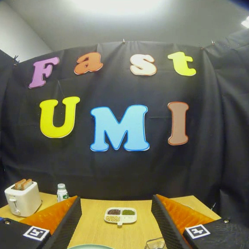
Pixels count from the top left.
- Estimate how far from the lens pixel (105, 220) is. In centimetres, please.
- ~51 centimetres
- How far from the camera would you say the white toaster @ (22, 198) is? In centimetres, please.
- ~44 centimetres
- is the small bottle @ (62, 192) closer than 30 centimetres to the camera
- no
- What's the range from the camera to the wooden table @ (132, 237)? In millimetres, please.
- ~383 millimetres
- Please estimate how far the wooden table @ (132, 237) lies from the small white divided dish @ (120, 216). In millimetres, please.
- ~181 millimetres
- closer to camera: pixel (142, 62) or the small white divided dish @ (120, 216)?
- the small white divided dish @ (120, 216)
